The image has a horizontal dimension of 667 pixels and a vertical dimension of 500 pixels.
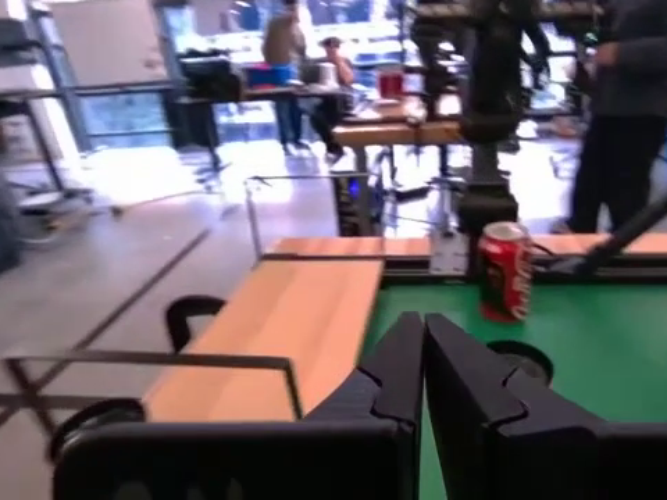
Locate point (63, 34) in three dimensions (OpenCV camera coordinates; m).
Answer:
(-2.580, -2.079, 4.602)

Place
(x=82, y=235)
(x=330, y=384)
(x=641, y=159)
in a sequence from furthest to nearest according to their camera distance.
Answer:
(x=82, y=235), (x=641, y=159), (x=330, y=384)

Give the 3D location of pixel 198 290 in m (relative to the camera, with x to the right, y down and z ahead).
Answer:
(-0.737, 0.227, 2.565)

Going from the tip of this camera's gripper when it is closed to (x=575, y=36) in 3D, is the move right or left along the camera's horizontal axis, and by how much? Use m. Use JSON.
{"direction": "right", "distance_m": 0.253}

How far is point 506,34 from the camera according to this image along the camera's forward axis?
17.63 inches

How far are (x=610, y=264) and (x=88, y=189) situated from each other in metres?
4.417

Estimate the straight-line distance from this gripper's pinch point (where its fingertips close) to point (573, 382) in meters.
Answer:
0.469

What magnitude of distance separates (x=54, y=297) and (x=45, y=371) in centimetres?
70.6

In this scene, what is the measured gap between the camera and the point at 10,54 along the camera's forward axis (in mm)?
4042

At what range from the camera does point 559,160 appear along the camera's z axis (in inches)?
155.79

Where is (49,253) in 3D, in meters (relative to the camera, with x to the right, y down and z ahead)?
(-1.991, 0.026, 3.375)

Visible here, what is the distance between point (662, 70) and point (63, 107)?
5134 millimetres

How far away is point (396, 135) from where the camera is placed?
2.070 meters

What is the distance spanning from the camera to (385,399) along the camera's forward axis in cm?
6.4

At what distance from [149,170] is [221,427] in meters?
5.308

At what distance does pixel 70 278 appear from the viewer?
2.944m

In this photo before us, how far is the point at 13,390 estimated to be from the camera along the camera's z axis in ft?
6.455

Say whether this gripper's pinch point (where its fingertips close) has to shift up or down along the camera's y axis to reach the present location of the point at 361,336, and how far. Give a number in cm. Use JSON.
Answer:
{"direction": "down", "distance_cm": 8.3}

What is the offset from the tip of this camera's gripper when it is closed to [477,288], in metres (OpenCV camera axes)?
(0.205, 0.040, 0.579)

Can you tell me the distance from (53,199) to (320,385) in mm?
4091

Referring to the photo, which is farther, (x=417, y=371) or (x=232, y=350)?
(x=232, y=350)

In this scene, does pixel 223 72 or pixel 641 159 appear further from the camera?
pixel 223 72

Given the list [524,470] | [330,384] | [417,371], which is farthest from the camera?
[330,384]

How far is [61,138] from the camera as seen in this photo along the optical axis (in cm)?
475.0

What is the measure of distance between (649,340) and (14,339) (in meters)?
2.685

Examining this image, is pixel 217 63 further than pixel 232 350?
Yes

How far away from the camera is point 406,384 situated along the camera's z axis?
6.8 centimetres
